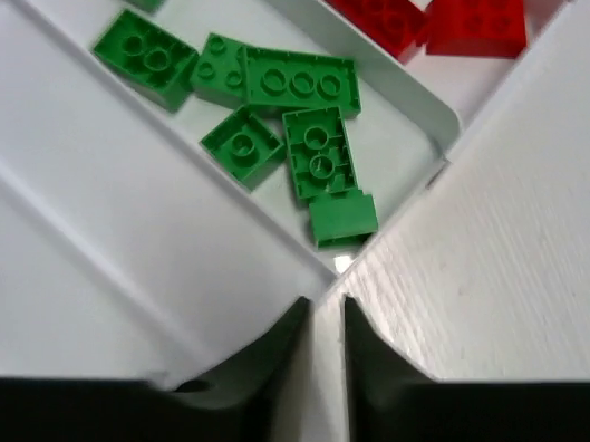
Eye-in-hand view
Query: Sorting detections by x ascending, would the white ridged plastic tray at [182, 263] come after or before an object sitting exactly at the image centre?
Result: Before
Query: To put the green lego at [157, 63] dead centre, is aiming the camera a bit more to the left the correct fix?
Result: Yes
